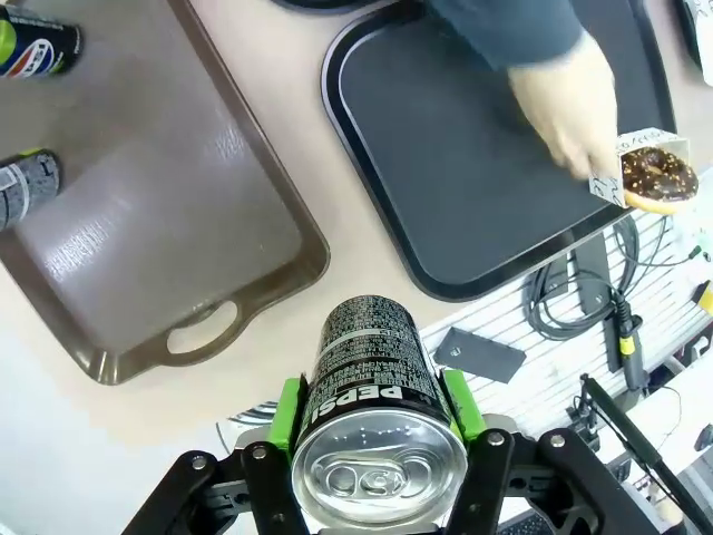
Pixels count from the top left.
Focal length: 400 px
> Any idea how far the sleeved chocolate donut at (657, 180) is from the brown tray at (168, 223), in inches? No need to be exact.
Estimated: 17 in.
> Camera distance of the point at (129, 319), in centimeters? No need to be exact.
Its depth is about 35 cm.
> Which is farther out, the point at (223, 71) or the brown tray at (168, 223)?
Probably the brown tray at (168, 223).
